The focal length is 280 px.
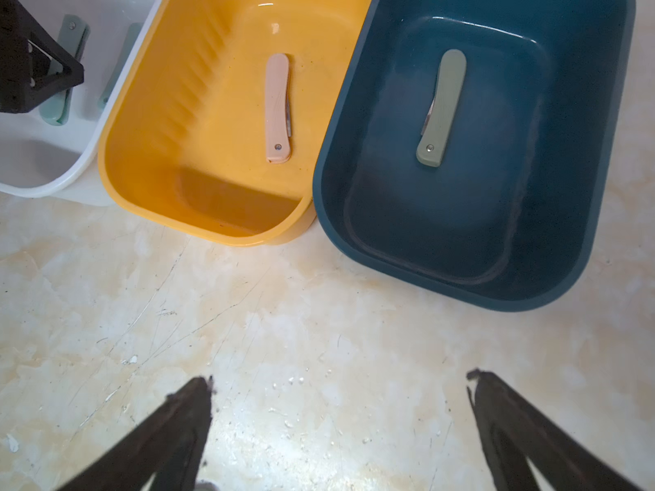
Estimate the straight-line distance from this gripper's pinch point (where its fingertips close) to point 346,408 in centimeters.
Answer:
13.6

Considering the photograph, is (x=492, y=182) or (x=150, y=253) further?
(x=150, y=253)

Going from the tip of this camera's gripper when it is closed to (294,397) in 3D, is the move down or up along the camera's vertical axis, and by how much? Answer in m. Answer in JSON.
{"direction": "down", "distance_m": 0.062}

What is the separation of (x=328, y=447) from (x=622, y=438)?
0.21 meters

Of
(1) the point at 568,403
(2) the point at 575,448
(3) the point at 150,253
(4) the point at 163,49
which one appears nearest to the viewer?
(2) the point at 575,448

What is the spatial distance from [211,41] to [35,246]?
0.25m

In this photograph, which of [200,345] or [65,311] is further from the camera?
[65,311]

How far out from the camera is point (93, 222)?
0.27 m

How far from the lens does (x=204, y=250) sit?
252 millimetres

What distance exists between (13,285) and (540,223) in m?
0.46

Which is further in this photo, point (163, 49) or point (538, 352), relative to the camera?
point (163, 49)

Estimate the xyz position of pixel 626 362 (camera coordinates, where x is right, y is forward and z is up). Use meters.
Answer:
(0.217, 0.193, -0.080)

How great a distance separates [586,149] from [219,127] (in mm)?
291

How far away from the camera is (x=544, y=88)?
23.2cm

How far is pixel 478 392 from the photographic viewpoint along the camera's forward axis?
3.67 inches

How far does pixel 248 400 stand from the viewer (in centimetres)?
22.4

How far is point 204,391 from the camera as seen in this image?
0.10m

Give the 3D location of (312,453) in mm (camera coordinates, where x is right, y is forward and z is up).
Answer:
(-11, 211, -147)

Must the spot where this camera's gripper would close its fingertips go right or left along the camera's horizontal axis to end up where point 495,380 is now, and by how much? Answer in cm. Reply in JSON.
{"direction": "right", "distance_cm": 5.0}

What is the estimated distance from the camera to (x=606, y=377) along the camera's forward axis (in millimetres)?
194

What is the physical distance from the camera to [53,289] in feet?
0.87

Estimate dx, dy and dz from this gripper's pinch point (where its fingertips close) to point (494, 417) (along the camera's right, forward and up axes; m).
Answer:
(0.047, -0.012, 0.000)

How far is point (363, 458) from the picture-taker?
0.21 m

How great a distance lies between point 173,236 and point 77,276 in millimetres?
97

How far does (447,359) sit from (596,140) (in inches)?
6.59

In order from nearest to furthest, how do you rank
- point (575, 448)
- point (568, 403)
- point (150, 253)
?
point (575, 448) < point (568, 403) < point (150, 253)

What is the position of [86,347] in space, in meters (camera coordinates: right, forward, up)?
(-0.212, 0.250, -0.084)
